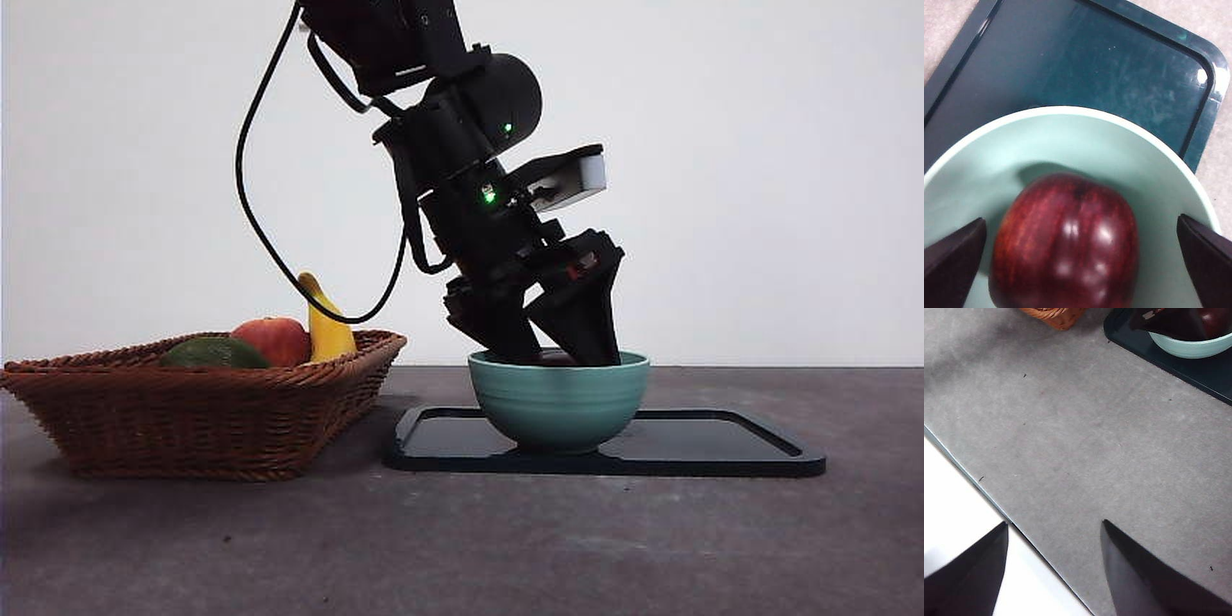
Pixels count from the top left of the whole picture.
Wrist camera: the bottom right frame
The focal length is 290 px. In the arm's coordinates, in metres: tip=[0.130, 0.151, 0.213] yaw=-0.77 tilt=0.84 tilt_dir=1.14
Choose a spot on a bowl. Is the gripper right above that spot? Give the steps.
Bowl: pixel (1202, 343)
Where the gripper would land: (1120, 564)
Gap right in the image ≈ 0.103 m
Gap up in the image ≈ 0.199 m
Image right, in the arm's axes = (cos(yaw), sin(yaw)) = (cos(-0.77), sin(-0.77)) = (0.718, -0.696)
Image up, in the arm's axes = (-sin(yaw), cos(yaw)) = (0.696, 0.718)
Move = gap right × image right + gap up × image up = 0.103 × (0.718, -0.696) + 0.199 × (0.696, 0.718) = (0.212, 0.071) m
New position = tip + move = (0.130, 0.151) + (0.212, 0.071) = (0.342, 0.222) m
Length of the move = √(0.212² + 0.071²) = 0.224 m
Lined up (within 0.02 m)? 0.224 ≥ 0.02, so no
